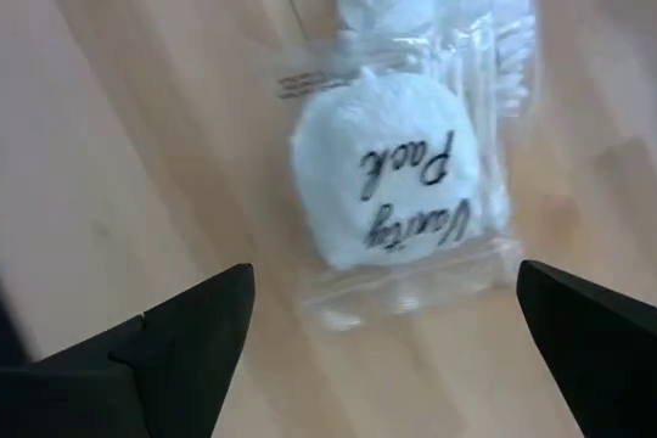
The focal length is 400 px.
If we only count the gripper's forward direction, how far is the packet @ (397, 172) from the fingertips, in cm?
4.6 cm

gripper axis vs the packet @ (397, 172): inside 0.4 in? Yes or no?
no

